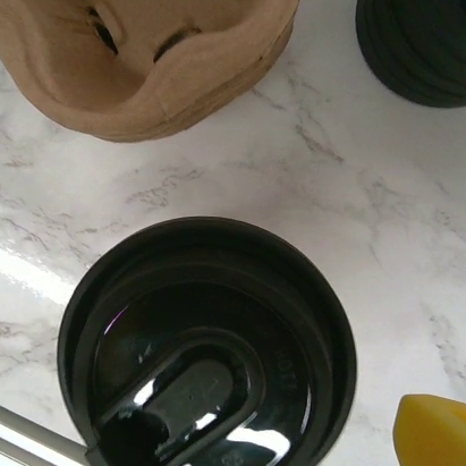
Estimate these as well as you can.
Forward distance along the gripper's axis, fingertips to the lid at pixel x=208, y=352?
The axial distance from the jaws to the lid at pixel x=208, y=352 is 2.5 cm.

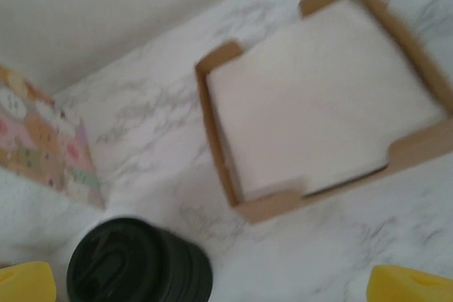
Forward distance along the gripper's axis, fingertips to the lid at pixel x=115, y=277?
The axial distance from the jaws to the lid at pixel x=115, y=277 is 11.3 cm.

